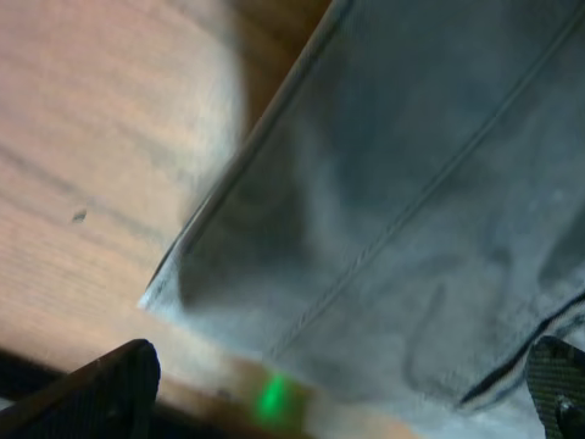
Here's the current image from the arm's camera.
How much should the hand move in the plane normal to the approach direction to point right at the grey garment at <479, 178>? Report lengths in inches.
1.3 inches to the right, then 1.6 inches up
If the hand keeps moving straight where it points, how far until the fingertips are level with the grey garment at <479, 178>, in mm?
16 millimeters
